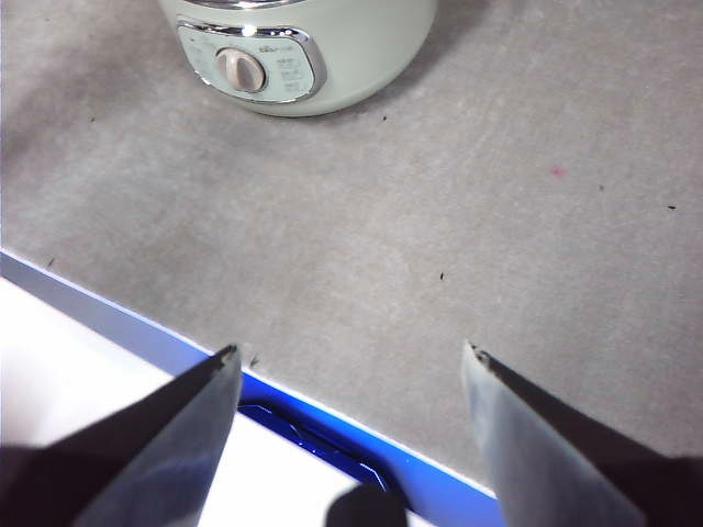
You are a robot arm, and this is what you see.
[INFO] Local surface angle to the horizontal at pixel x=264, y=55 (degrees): 83
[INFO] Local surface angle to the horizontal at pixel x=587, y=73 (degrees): 0
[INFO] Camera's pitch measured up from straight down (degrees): 24
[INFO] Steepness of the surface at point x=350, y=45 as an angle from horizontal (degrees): 87
